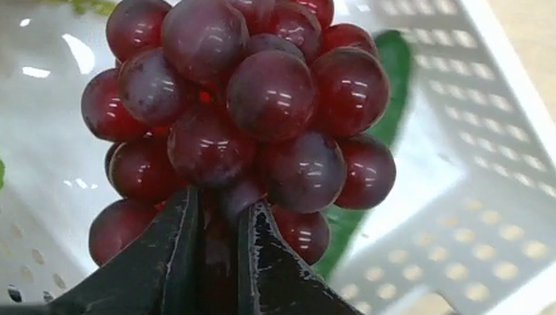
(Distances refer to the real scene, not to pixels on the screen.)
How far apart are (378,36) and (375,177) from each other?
133mm

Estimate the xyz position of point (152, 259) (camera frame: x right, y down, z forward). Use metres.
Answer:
(-0.022, 0.017, 0.094)

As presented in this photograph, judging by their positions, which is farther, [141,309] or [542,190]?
[542,190]

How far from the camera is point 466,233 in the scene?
10.29 inches

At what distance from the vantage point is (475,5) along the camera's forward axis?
18.6cm

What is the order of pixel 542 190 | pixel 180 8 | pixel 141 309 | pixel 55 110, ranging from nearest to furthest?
pixel 141 309 → pixel 180 8 → pixel 542 190 → pixel 55 110

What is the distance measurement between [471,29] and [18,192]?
0.691ft

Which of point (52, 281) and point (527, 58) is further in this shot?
point (527, 58)

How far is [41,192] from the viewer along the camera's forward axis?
25.8cm

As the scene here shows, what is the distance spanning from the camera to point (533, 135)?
8.15 inches

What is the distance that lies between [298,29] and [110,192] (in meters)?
0.162

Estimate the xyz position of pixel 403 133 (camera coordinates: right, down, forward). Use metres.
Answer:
(0.063, -0.013, 0.282)

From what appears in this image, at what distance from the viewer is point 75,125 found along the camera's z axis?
0.829 ft

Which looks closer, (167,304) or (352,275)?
(167,304)

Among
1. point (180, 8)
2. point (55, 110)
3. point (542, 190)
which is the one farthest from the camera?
point (55, 110)

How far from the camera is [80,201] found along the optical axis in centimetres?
26.3

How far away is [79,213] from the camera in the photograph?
26.5 cm

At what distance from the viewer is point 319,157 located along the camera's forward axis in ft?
0.408

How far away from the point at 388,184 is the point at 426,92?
14.2 centimetres

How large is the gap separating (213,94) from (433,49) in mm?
132

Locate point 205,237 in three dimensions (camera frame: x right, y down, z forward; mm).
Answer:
(-14, 15, 107)

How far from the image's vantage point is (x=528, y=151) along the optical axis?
21.8 centimetres

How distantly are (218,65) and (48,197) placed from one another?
17.5 cm
